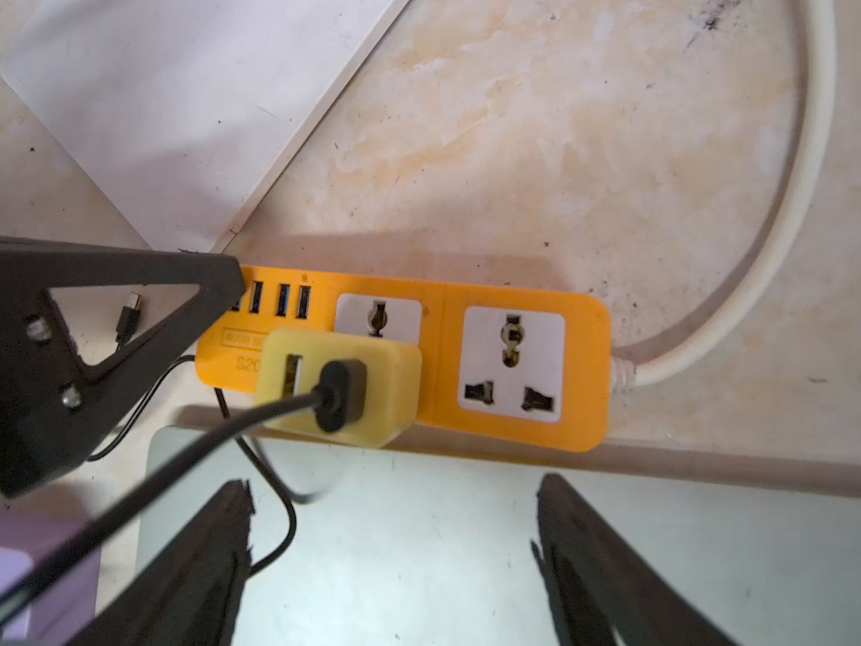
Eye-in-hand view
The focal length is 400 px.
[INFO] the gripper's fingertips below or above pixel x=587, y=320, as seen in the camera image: below
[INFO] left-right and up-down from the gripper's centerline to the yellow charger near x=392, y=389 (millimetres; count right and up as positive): (0, 21)
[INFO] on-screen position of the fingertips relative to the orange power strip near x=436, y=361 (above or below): below
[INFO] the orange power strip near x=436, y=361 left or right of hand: right
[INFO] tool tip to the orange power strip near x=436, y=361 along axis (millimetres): 55
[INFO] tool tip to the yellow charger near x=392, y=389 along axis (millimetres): 17
